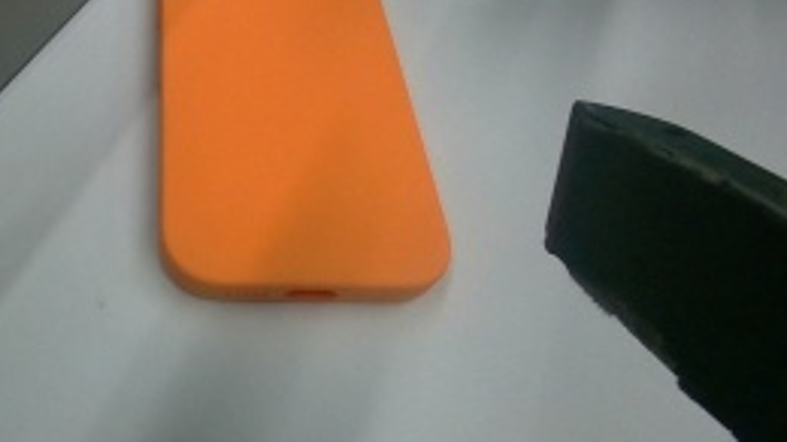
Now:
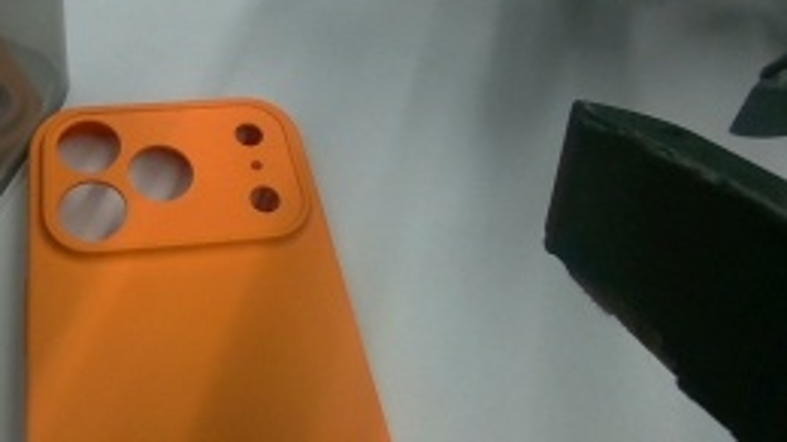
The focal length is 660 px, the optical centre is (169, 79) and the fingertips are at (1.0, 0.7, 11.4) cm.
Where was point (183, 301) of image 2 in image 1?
[269, 4]
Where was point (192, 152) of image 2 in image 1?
out of view
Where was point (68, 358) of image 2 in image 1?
[189, 27]
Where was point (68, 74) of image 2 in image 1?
out of view
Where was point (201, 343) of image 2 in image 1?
[281, 27]
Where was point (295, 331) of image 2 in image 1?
[347, 30]
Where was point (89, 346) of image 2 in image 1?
[204, 19]
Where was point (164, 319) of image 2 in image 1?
[256, 12]
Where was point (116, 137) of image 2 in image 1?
out of view
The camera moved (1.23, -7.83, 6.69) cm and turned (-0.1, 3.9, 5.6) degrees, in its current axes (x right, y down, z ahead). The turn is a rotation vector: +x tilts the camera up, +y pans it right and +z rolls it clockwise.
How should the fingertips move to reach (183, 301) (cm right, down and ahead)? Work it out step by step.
Same point in image 1: (269, 4)
Lens distortion: small
Corrected for the turn = (269, 4) rotated by (0.1, -3.9, -5.6) degrees = (216, -4)
Disparity in y = -4 - 301 = -305 px
Pixels from centre = -4 - 79 = -83 px
Depth = (focal length · move down - pixels from centre · move ahead) / disparity = (660 · (-7.83) - (-83) · 6.69) / (-305) = (-5167.8 - (-555.27)) / (-305) = -4612.53 / (-305) = 15.1 cm
Right of the camera = (x - centre x) · depth / focal length = (183 - 169) · 15.1 / 660 = 0.3 cm
Down from the camera = (y - centre y) · depth / focal length = (301 - 79) · 15.1 / 660 = 5.1 cm
From the fingertips = (right, down, depth) - fingertips = (0.3, 5.1, 15.1) - (1.0, 0.7, 11.4) = (-0.7, 4.4, 3.7) cm
Between the fingers? no
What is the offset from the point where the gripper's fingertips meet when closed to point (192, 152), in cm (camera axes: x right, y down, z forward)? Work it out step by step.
Same point in image 1: out of view, so can't triangulate
Estimated depth ≈ 17.6 cm
Right of the camera = (x - centre x) · depth / focal length = (192 - 169) · 17.6 / 660 = 0.6 cm
Down from the camera = (y - centre y) · depth / focal length = (152 - 79) · 17.6 / 660 = 1.9 cm
From the fingertips = (right, down, depth) - fingertips = (0.6, 1.9, 17.6) - (1.0, 0.7, 11.4) = (-0.4, 1.2, 6.2) cm
Between the fingers? no
